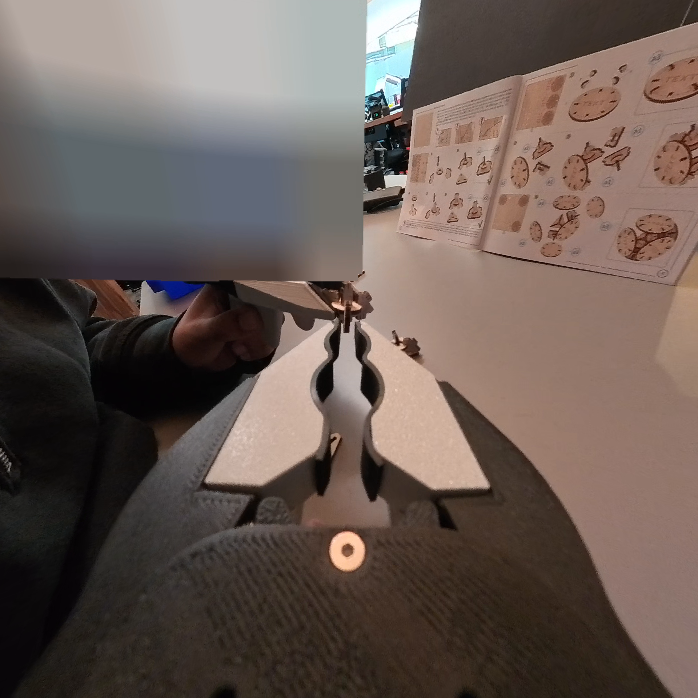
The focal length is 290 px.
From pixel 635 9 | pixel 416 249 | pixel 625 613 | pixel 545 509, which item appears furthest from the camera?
pixel 416 249

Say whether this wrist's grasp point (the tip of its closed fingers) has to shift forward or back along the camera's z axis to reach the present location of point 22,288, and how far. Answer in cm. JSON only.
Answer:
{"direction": "forward", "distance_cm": 7.1}

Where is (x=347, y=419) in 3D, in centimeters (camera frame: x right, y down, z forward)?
(-0.2, 5.5, 22.8)

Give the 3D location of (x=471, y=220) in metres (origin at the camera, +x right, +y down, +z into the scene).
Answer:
(0.157, -0.164, 0.376)

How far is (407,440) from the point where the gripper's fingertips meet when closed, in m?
0.088

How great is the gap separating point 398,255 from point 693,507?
37.7 cm

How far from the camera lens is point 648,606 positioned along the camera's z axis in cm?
11.5

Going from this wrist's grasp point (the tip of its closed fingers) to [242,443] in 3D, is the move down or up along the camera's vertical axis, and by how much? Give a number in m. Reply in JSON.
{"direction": "down", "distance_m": 0.038}

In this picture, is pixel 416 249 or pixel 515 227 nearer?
pixel 515 227

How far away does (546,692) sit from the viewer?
37mm

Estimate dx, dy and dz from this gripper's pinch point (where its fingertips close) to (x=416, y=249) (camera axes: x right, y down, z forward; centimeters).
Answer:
(9.9, -13.2, 27.8)

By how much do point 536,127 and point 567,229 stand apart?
107 mm

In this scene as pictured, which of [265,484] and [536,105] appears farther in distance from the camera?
[536,105]

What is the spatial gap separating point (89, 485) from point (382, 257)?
0.406 metres

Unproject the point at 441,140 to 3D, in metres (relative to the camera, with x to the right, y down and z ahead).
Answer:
(0.125, -0.283, 0.398)

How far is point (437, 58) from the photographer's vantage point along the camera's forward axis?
1.307 feet

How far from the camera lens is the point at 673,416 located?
0.164 meters

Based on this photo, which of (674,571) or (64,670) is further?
(674,571)

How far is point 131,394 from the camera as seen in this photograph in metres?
0.293

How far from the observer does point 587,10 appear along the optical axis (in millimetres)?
260

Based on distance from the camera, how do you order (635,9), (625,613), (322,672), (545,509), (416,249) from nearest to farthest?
(322,672) < (545,509) < (625,613) < (635,9) < (416,249)

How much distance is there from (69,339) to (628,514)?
38.3 centimetres

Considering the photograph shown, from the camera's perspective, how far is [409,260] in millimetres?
412

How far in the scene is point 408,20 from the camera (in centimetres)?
465.5

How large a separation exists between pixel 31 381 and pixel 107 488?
0.276ft

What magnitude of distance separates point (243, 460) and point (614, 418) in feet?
0.687

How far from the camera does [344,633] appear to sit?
0.135ft
